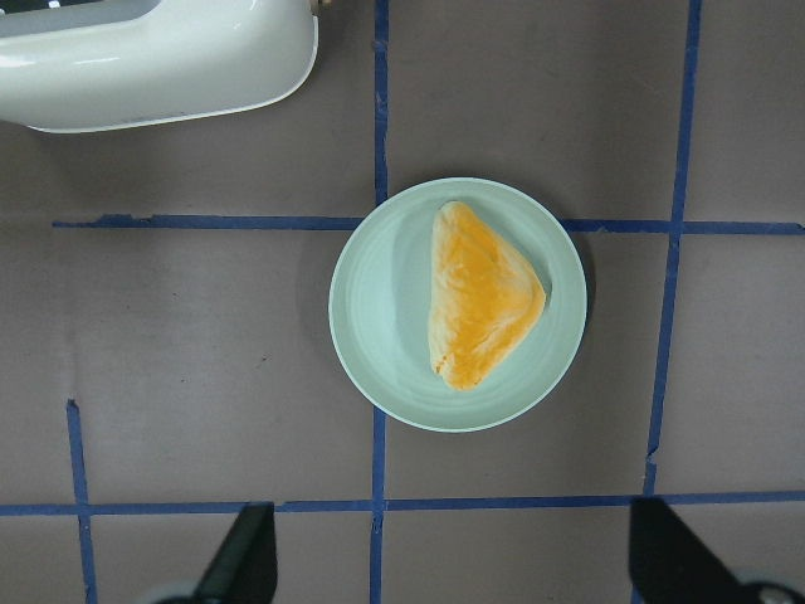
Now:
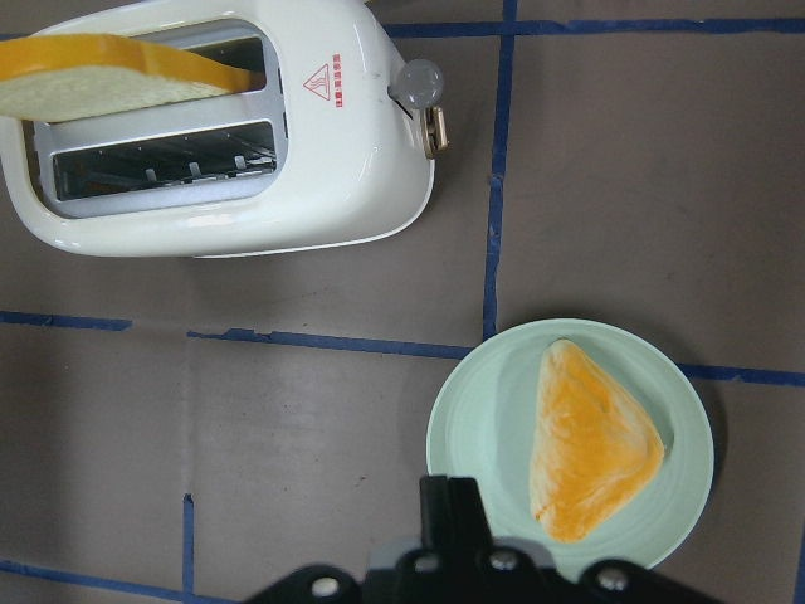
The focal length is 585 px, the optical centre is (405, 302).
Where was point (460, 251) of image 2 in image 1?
[349, 119]
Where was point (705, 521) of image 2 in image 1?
[579, 360]
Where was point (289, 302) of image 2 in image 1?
[170, 182]
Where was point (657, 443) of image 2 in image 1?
[539, 289]
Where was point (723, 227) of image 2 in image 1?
[587, 89]
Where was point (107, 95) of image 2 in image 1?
out of view
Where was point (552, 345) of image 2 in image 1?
[443, 207]
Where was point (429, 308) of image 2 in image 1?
[320, 180]
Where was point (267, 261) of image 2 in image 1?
[140, 137]
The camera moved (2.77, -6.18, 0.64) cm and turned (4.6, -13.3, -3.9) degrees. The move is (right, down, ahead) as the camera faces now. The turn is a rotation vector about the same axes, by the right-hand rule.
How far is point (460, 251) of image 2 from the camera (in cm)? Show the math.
In image 1: (349, 119)
Lens distortion: small
Without the rotation = (349, 119) rotated by (-4.6, 13.3, 3.9) degrees = (496, 170)
Disparity in y = 170 - 251 = -81 px
Pixels from centre = 170 - 302 = -132 px
Depth = (focal length * move down - pixels from centre * move ahead) / disparity = (585 * (-6.18) - (-132) * 0.64) / (-81) = (-3615.3 - (-84.48)) / (-81) = -3530.82 / (-81) = 43.6 cm
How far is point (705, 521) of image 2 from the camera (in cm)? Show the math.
In image 1: (579, 360)
Lens distortion: small
Without the rotation = (579, 360) rotated by (-4.6, 13.3, 3.9) degrees = (738, 435)
Disparity in y = 435 - 521 = -86 px
Pixels from centre = 435 - 302 = 133 px
Depth = (focal length * move down - pixels from centre * move ahead) / disparity = (585 * (-6.18) - 133 * 0.64) / (-86) = (-3615.3 - 85.12) / (-86) = -3700.42 / (-86) = 43.0 cm
